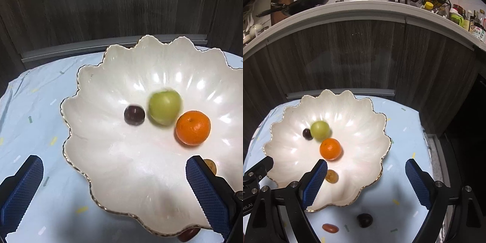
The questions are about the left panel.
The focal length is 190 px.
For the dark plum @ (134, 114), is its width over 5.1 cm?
No.

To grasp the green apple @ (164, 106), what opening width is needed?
4.5 cm.

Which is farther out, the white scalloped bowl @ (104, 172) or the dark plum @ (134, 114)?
The dark plum.

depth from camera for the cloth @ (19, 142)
26.8 cm.

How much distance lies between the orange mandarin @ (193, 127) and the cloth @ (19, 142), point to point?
25.7 cm.

